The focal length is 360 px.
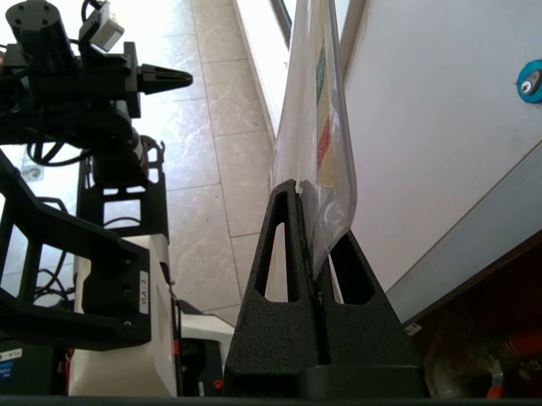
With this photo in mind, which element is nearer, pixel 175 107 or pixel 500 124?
pixel 500 124

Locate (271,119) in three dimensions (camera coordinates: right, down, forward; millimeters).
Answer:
(4, -438, 1916)

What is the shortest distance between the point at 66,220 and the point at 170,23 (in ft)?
8.352

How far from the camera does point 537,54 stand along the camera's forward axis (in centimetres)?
42.6

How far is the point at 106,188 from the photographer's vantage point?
2.147 ft

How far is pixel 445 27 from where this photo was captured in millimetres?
576

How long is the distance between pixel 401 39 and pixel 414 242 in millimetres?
409

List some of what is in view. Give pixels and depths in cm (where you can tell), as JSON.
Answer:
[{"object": "tiled floor", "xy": [234, 136], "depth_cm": 199.8}, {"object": "card", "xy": [322, 140]}]

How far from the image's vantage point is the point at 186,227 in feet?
5.472

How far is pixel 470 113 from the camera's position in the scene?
55.2 centimetres

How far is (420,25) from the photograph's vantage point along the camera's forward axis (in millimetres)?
632

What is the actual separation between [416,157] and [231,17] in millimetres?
2246

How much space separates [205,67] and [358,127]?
1.587m

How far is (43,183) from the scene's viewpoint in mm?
1729

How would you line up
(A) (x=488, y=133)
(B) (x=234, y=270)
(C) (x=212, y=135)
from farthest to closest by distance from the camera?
(C) (x=212, y=135) → (B) (x=234, y=270) → (A) (x=488, y=133)

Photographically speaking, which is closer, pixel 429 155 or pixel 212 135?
pixel 429 155

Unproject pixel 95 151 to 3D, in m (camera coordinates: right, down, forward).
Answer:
(-0.280, -0.081, 0.580)

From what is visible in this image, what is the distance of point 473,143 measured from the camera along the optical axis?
1.827 ft
